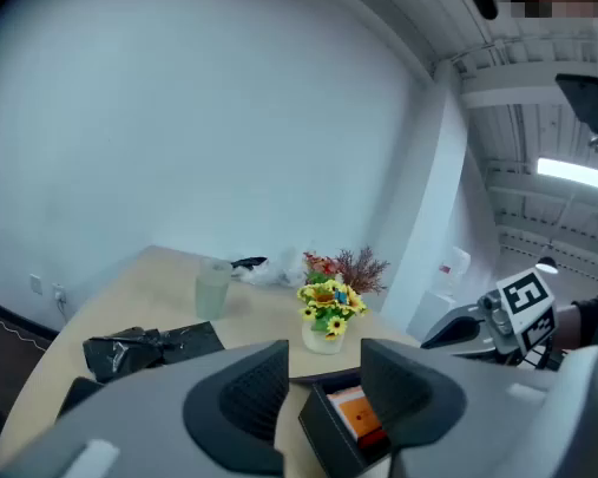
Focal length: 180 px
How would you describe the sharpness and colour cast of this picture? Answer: Somewhat soft, with a cool bluish tint.
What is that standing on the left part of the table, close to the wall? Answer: It is a translucent, pale green cup.
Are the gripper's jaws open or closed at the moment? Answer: The gripper is open, with a clear gap between its two dark fingers.
Depth reading at the sunflower vase near 326,318? Answer: 0.346 meters from the camera.
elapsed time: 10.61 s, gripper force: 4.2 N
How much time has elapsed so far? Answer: 10.61 s
How far is point 249,316 from where the picture was taken? Answer: I'd say 0.453 meters.
